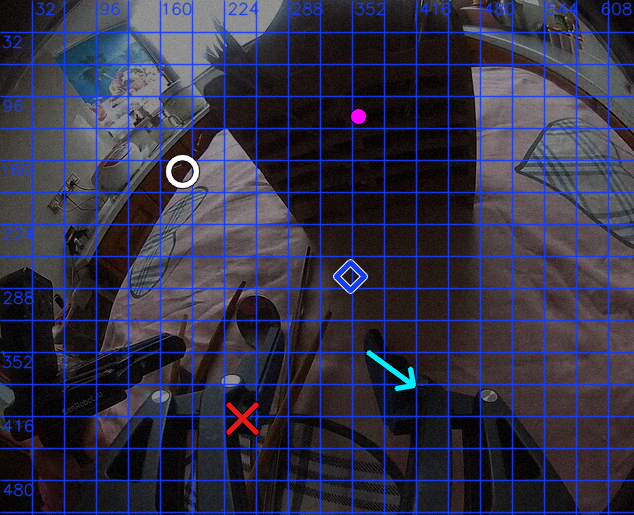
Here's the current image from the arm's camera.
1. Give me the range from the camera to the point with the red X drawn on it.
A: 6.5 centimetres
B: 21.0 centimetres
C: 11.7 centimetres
A
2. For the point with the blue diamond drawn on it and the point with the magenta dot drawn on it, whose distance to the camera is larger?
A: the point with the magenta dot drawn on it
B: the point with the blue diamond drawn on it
B
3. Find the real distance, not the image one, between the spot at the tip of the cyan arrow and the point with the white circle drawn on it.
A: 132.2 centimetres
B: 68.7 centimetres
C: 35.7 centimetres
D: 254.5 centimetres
A
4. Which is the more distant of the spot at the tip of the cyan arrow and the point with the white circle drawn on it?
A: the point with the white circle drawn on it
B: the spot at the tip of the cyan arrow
A
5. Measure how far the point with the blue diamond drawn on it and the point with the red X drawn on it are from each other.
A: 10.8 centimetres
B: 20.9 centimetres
A
